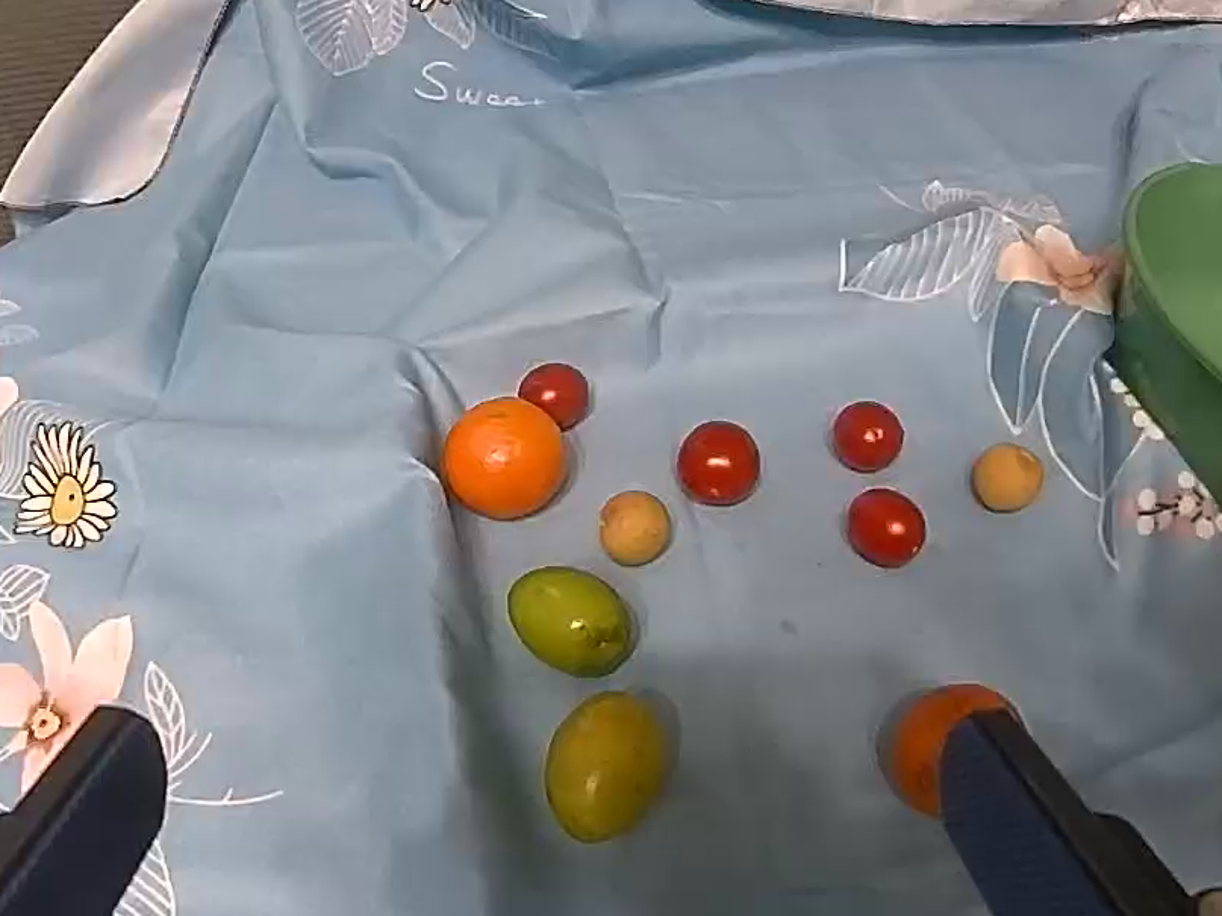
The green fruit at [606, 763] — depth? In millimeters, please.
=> Around 251 mm.
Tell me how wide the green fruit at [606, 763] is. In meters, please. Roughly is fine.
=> roughly 0.04 m
